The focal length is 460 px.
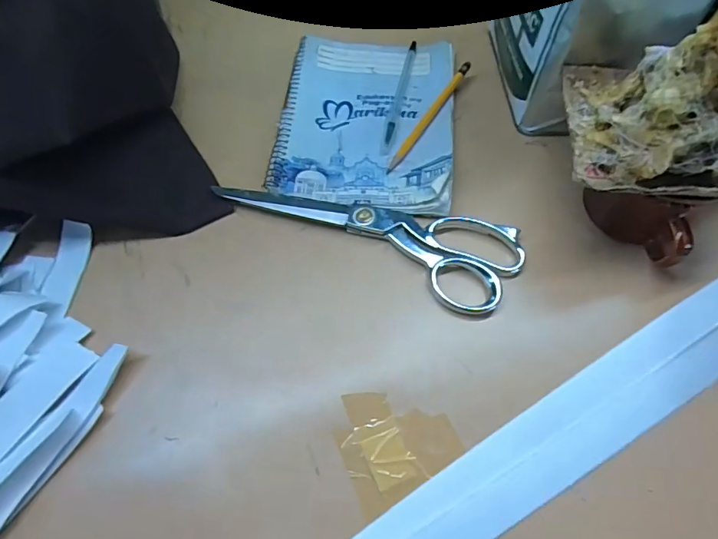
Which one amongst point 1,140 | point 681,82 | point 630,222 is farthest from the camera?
point 630,222

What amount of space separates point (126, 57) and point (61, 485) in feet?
0.915

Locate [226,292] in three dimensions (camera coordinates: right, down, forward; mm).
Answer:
(-99, 17, 348)

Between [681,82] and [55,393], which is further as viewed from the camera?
[55,393]

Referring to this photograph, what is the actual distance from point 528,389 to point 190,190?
11.44 inches

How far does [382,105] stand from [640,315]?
274mm

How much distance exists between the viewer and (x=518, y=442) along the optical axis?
286 mm

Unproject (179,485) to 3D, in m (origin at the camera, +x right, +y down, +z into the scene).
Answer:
(-0.108, 0.130, 0.280)

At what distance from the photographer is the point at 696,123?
0.270 metres

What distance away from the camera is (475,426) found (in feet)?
0.962

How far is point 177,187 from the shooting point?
365 millimetres

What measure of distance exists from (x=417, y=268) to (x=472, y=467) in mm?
141

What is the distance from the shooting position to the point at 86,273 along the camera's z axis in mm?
350

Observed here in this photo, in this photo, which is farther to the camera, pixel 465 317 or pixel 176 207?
pixel 176 207

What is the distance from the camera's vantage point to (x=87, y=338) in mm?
326

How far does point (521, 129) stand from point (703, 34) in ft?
0.548

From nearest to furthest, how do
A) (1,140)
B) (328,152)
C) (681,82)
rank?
(681,82) < (1,140) < (328,152)

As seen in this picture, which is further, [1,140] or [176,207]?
[176,207]

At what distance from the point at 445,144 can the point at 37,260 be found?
1.105 feet

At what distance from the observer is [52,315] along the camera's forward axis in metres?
0.324

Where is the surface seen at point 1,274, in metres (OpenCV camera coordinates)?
(-0.254, 0.004, 0.329)

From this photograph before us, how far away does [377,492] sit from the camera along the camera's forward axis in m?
0.274

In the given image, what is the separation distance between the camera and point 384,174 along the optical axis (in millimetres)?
386
